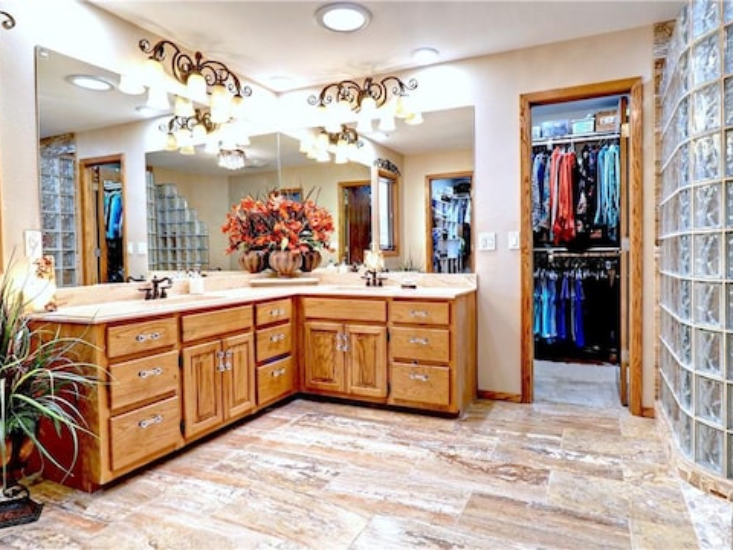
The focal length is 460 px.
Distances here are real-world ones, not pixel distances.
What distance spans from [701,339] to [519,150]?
1.67 meters

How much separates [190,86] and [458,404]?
261cm

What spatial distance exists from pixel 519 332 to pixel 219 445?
2.01 meters

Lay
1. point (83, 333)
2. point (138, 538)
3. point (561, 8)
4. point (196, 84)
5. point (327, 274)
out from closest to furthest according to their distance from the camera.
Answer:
point (138, 538) < point (83, 333) < point (561, 8) < point (196, 84) < point (327, 274)

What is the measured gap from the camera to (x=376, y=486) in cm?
208

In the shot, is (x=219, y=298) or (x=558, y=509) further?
(x=219, y=298)

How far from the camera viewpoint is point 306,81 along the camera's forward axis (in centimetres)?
365

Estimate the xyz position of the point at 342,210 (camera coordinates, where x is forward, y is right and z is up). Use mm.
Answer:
(3732, -181, 520)

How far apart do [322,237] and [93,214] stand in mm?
1596

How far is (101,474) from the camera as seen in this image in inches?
82.2

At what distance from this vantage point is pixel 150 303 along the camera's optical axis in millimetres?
2672

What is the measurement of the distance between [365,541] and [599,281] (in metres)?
3.38

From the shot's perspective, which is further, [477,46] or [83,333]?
[477,46]

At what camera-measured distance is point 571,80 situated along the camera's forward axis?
293cm

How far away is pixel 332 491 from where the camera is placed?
2.06m

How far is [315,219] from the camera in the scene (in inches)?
147

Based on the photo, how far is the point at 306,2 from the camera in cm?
251

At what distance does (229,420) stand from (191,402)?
1.06 ft

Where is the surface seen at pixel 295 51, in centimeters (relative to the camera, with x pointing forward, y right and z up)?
(310, -46, 148)

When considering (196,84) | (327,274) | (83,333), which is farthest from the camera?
(327,274)

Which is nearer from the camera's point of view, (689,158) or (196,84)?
(689,158)

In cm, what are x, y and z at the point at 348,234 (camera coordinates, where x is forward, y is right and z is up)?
(374, -13, 33)

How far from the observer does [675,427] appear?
2.25 metres
